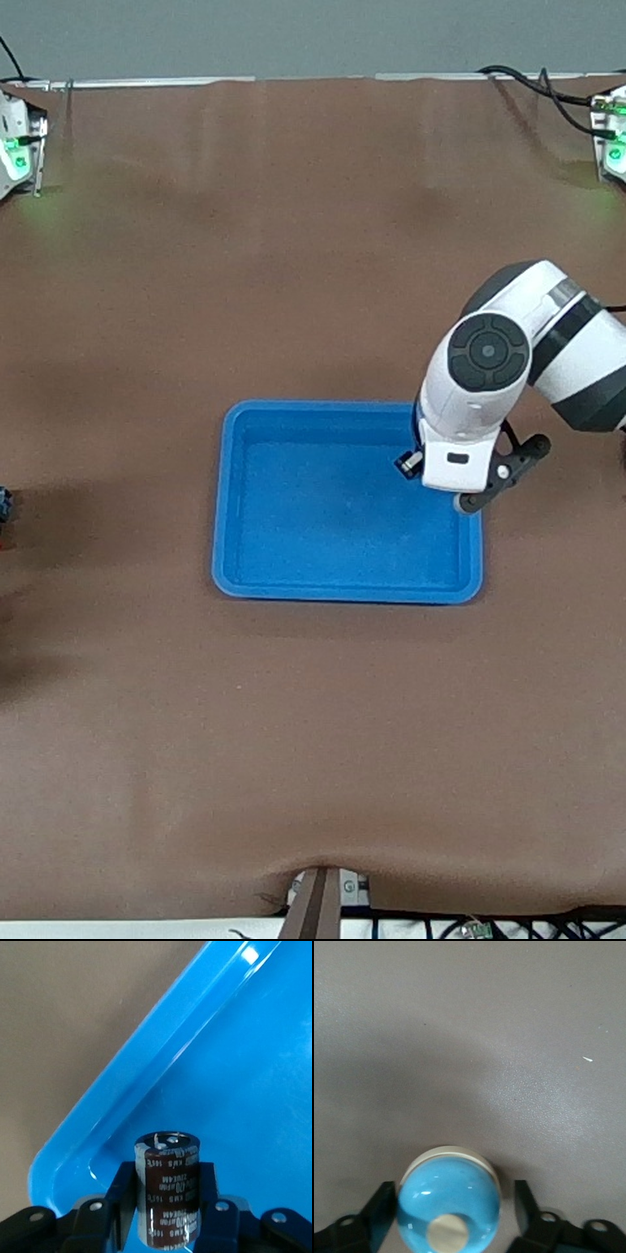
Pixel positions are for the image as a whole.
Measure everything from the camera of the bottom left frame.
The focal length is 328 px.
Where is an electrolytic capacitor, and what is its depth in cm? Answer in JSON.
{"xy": [168, 1209], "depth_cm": 14.0}
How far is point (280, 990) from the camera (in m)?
0.16
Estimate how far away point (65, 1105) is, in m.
0.19
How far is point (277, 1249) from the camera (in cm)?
10.2
